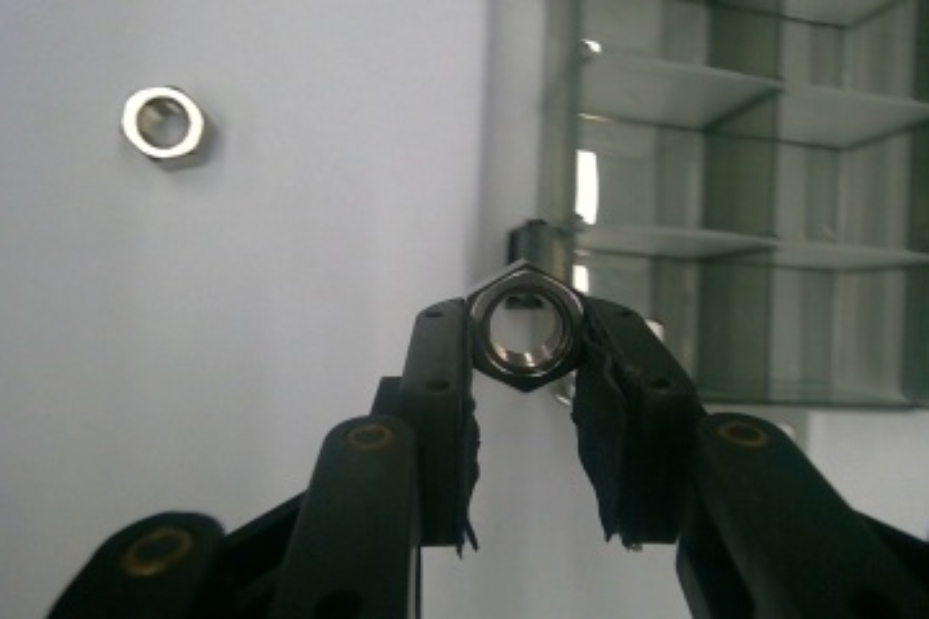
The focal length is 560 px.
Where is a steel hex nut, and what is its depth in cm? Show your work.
Location: (519, 277)
Endpoints: (525, 264), (525, 390)
Span in the image = 390 − 264 = 126 px
Actual span ≈ 2.2 cm
Depth = focal length × actual span / span in the image = 560 × 2.2 / 126 = 9.8 cm
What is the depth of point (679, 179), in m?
0.205
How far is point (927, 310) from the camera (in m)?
0.183
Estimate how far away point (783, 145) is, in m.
0.214
